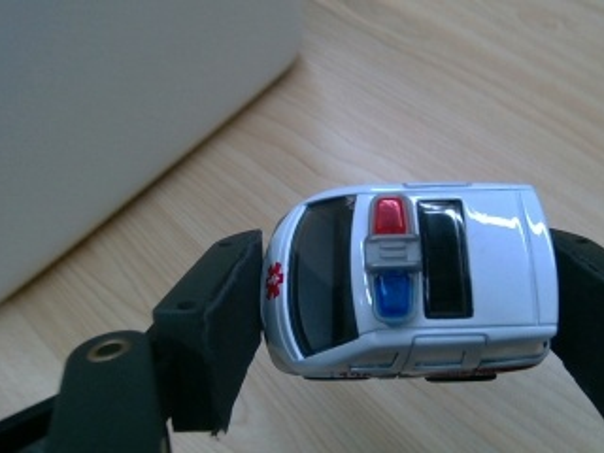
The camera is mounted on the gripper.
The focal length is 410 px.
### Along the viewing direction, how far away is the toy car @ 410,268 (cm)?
Its depth is about 7.6 cm.

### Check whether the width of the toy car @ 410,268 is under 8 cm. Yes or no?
yes

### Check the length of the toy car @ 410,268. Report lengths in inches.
Probably 2.3 in.

